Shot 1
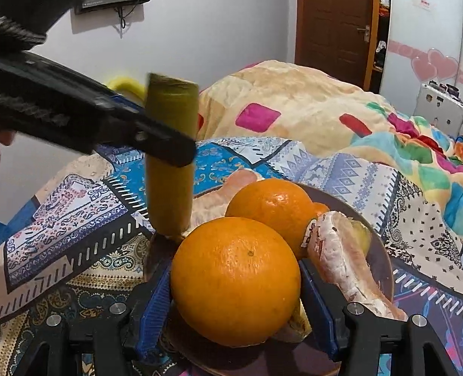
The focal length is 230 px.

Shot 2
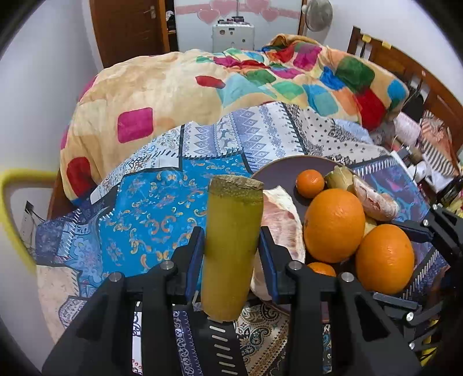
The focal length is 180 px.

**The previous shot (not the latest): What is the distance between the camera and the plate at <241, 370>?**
approximately 0.098 metres

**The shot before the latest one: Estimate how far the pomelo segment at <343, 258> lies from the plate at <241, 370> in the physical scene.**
approximately 0.083 metres

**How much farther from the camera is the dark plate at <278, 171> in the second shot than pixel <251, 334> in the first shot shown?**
0.129 metres

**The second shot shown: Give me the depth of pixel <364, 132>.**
approximately 0.442 metres

